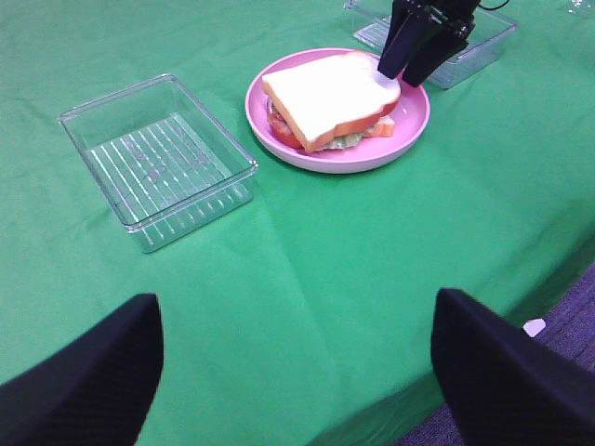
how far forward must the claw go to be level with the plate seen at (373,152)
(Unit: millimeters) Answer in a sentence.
In the gripper's forward direction, the gap from the tips to the plate measures 388 millimeters.
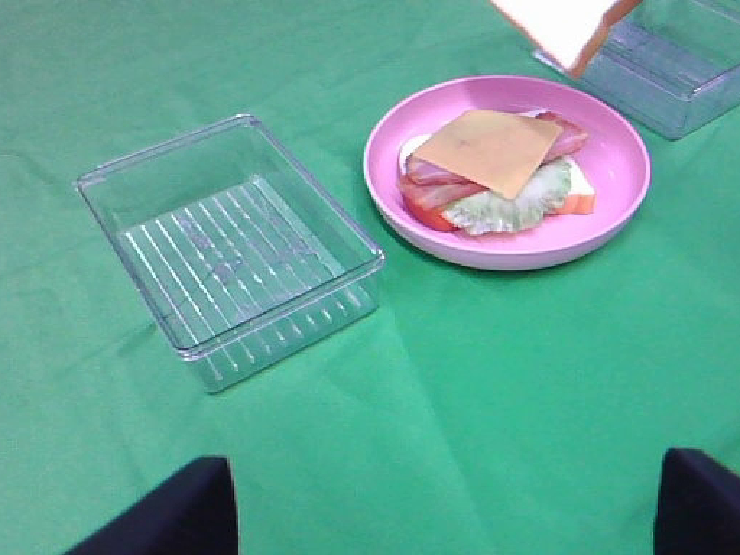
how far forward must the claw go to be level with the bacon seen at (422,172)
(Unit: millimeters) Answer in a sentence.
In the gripper's forward direction, the gap from the tips to the bacon seen at (422,172) measures 411 millimeters.
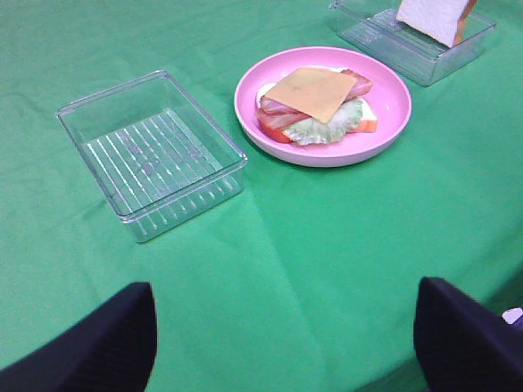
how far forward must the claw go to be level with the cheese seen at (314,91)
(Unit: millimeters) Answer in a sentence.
In the gripper's forward direction, the gap from the tips to the cheese seen at (314,91) measures 434 millimeters.
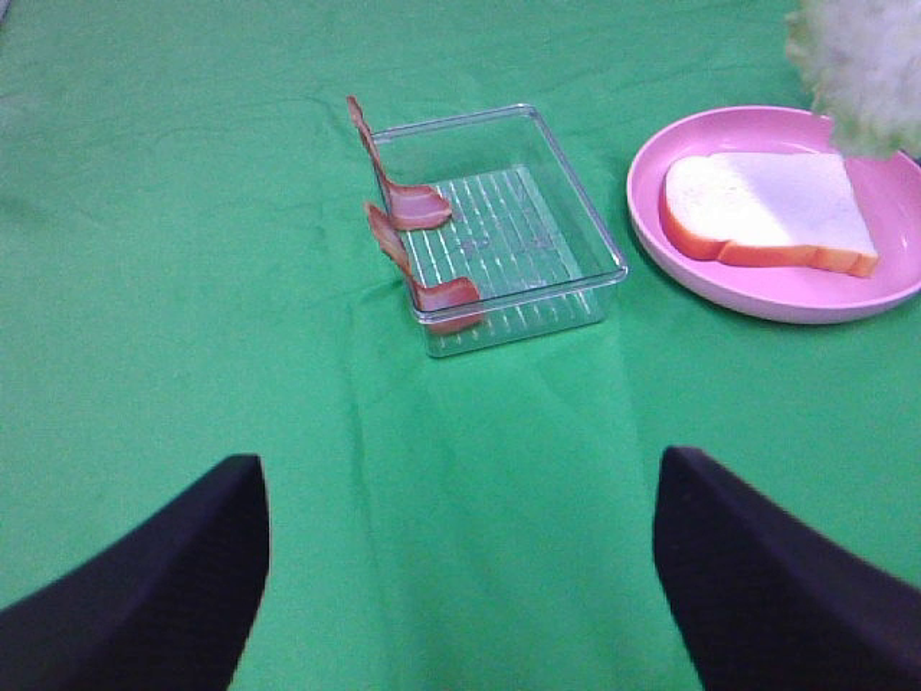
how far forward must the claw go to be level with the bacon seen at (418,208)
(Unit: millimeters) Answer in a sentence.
In the gripper's forward direction, the gap from the tips to the bacon seen at (418,208) measures 432 millimeters.
